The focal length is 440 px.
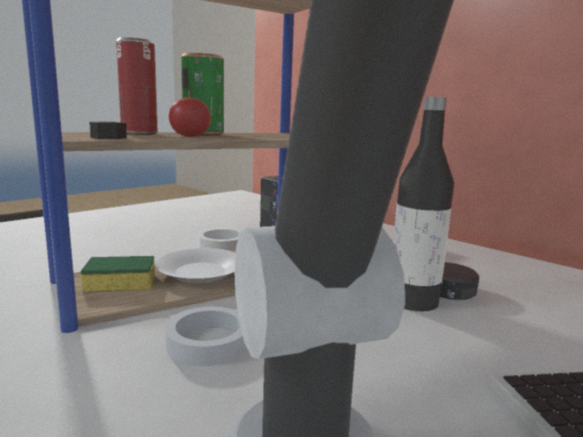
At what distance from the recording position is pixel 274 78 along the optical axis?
1414mm

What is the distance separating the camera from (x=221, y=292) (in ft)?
2.160

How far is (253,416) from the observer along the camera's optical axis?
1.183 feet

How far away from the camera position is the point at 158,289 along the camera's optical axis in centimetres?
65.6

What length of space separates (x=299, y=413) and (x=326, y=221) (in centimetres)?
14.3

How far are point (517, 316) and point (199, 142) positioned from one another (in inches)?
20.20

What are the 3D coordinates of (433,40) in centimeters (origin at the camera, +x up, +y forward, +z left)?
(8.1, 20.3, -6.5)

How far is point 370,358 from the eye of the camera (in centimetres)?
51.7

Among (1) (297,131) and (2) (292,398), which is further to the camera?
(2) (292,398)

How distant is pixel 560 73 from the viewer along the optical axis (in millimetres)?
877

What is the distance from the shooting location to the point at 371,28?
19.2 cm

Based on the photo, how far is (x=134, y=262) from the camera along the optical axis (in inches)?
26.32

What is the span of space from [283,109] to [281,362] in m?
0.613

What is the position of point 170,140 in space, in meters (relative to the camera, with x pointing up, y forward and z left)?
(0.101, 0.578, 0.157)

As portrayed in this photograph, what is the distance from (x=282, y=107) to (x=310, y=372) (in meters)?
0.623

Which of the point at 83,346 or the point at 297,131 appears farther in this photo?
the point at 83,346

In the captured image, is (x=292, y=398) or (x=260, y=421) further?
(x=260, y=421)
